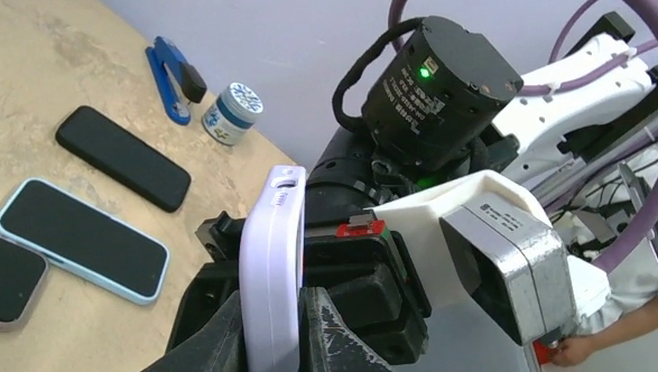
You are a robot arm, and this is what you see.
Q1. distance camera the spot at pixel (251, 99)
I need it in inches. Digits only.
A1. 27.8

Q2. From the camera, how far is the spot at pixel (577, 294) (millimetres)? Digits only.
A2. 177

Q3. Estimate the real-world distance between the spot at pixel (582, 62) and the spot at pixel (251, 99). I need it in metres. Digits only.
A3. 0.444

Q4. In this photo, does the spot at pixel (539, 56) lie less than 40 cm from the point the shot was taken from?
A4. no

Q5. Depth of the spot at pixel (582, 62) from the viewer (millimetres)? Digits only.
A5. 393

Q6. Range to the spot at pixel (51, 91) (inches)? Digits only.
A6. 21.0

